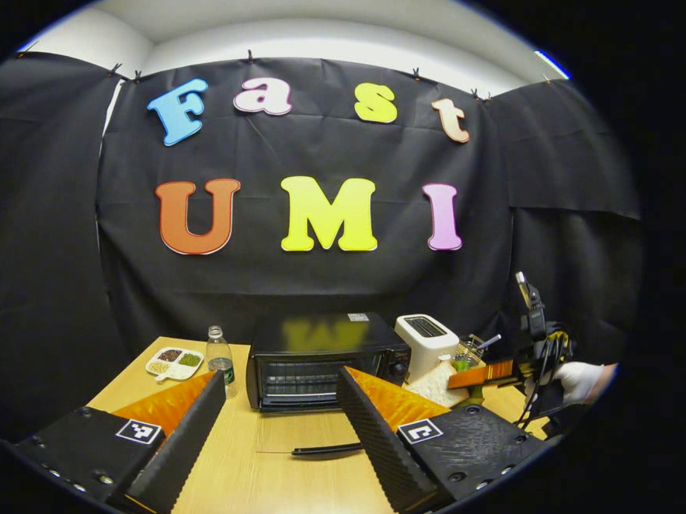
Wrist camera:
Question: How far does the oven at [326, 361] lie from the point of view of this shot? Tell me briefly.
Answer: The camera sees the oven at [326, 361] at a depth of 436 millimetres.

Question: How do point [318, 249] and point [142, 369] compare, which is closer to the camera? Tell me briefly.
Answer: Comparing point [318, 249] and point [142, 369], the smaller distance from the camera belongs to point [142, 369].

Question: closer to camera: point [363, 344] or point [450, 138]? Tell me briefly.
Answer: The nearer to the camera, of point [363, 344] and point [450, 138], is point [363, 344].

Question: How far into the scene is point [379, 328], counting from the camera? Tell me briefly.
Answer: Looking through the camera, point [379, 328] is about 530 millimetres away.

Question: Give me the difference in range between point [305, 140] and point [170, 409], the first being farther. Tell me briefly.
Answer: Point [305, 140] sits deeper in the scene than point [170, 409], by 734 millimetres.

